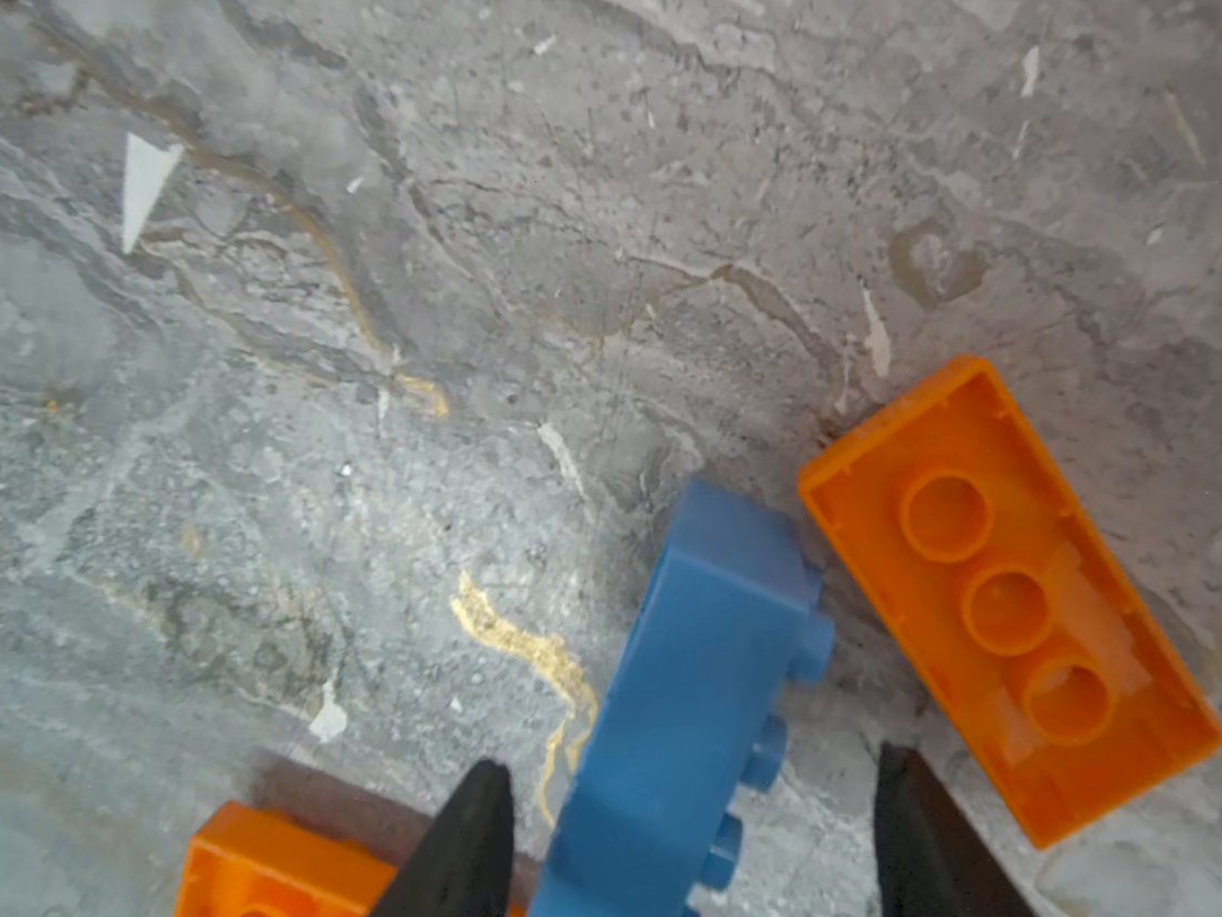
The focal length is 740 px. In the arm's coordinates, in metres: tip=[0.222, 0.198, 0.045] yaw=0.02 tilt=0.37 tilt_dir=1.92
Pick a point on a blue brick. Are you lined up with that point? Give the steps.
Blue brick: pixel (681, 735)
Spot straight below the gripper: (676, 783)
Gap right in the image ~ 0.001 m
Gap up in the image ~ 0.007 m
Image right, in the arm's axes = (cos(yaw), sin(yaw)) = (cos(0.02), sin(0.02)) = (1.000, 0.020)
Image up, in the arm's axes = (-sin(yaw), cos(yaw)) = (-0.020, 1.000)
Move = gap right * image right + gap up * image up = 0.001 * (1.000, 0.020) + 0.007 * (-0.020, 1.000) = (0.001, 0.007) m
New position = tip + move = (0.222, 0.198) + (0.001, 0.007) = (0.223, 0.205) m
Distance to move = sqrt(0.001**2 + 0.007**2) = 0.007 m
Lined up (within 0.02 m)? 0.007 < 0.02, so yes
